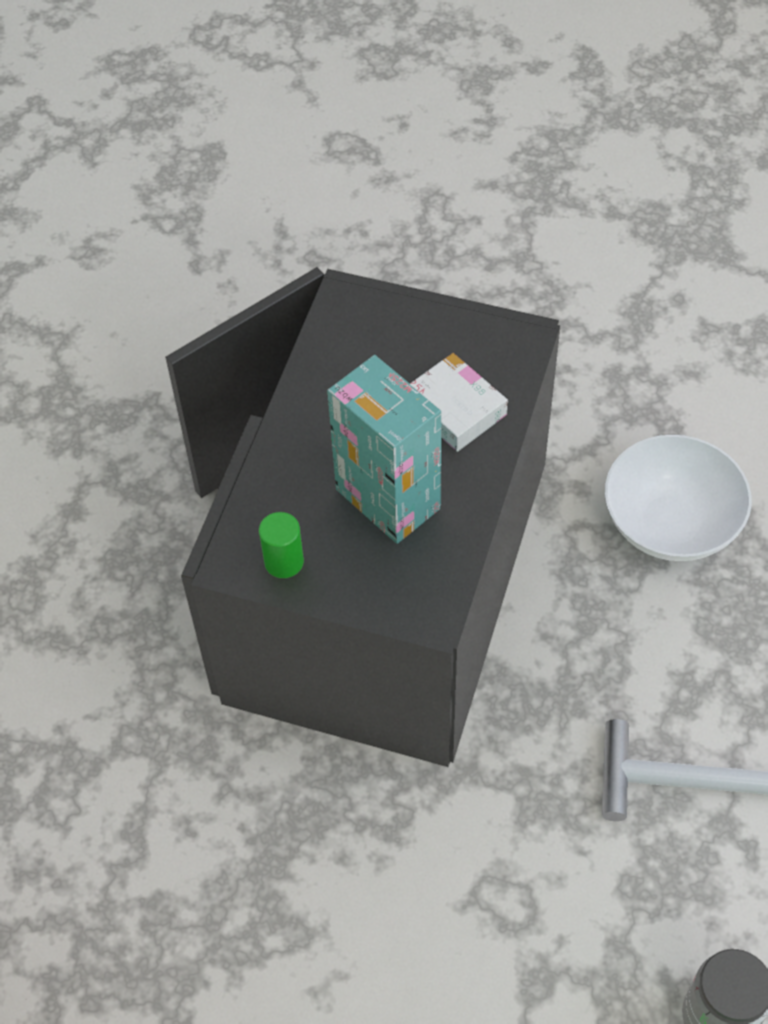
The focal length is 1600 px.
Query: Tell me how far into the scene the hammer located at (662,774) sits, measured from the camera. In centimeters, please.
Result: 174 centimeters
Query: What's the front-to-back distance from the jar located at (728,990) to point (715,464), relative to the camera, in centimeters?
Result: 41 centimeters
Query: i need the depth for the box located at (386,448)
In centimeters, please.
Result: 149 centimeters
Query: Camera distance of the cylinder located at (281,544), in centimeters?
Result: 155 centimeters
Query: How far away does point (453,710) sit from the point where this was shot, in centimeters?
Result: 167 centimeters
